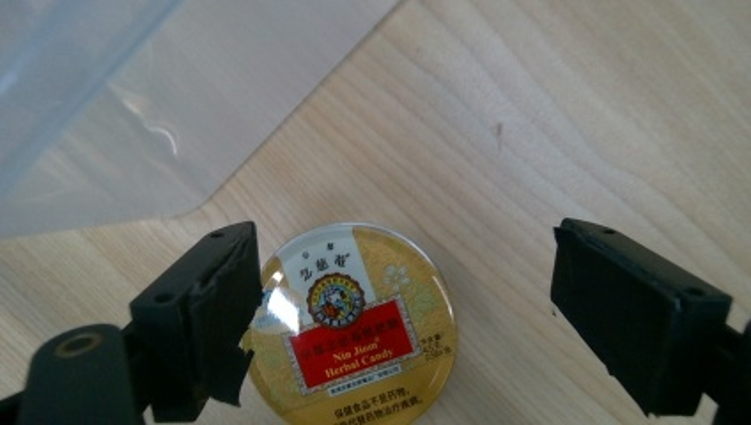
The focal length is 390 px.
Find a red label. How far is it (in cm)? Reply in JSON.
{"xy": [355, 346], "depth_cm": 12.3}
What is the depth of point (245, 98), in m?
0.144
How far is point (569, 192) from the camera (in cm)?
14.5
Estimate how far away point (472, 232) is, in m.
0.145
